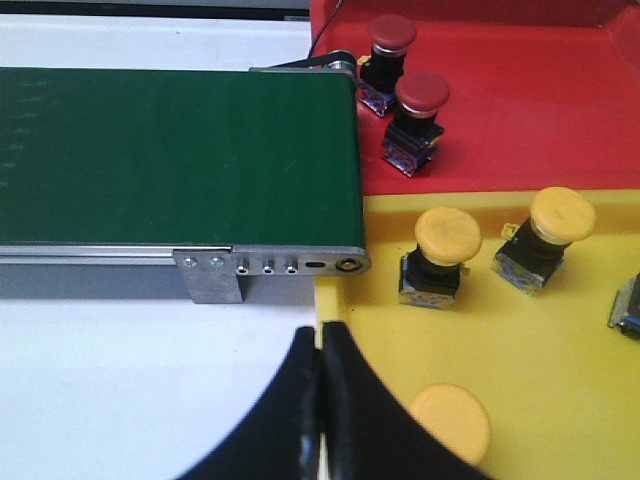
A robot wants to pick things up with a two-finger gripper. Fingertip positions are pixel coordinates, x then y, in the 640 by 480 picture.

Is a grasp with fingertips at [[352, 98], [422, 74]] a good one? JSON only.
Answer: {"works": false, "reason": "misses"}

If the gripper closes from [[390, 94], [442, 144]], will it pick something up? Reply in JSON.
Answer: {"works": true}

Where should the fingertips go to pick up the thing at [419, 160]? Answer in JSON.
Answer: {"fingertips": [[376, 110], [455, 127]]}

